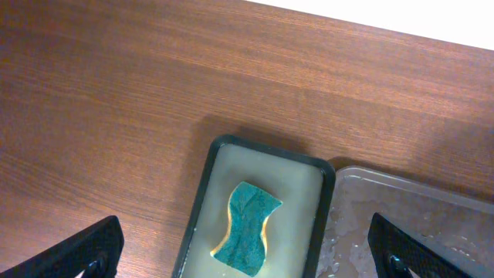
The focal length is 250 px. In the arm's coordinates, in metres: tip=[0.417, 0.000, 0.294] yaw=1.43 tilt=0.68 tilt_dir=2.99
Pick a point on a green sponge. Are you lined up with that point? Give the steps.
Green sponge: at (241, 251)
Going straight down, the gripper lands at: (244, 206)
Offset right in the picture ≈ -0.004 m
Offset up in the picture ≈ -0.061 m
Picture right, in the arm's axes = (cos(yaw), sin(yaw)) = (cos(1.43), sin(1.43)) = (0.140, 0.990)
Picture up, in the arm's axes = (-sin(yaw), cos(yaw)) = (-0.990, 0.140)
Move = offset right × picture right + offset up × picture up = -0.004 × (0.140, 0.990) + (-0.061) × (-0.990, 0.140) = (0.060, -0.013) m
Goal = tip + move = (0.417, 0.000) + (0.060, -0.013) = (0.477, -0.013) m
Distance to move = √(0.060² + (-0.013)²) = 0.061 m
Lined up (within 0.02 m)? 0.061 ≥ 0.02, so no
